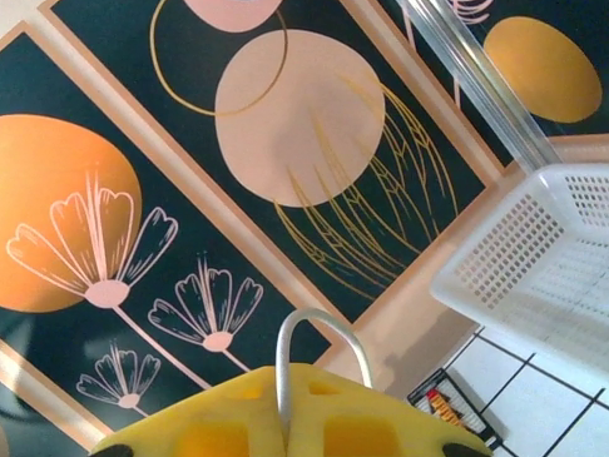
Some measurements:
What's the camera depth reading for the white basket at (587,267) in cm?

68.7 centimeters

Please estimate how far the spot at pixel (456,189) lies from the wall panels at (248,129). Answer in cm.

34.5 centimeters

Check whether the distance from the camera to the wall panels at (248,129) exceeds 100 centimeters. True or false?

false

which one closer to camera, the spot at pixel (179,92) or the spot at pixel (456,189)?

the spot at pixel (179,92)

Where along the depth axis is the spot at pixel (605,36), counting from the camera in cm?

56.6 centimeters

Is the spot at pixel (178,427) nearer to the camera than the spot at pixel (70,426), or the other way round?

the spot at pixel (178,427)

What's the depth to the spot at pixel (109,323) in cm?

67.2 centimeters

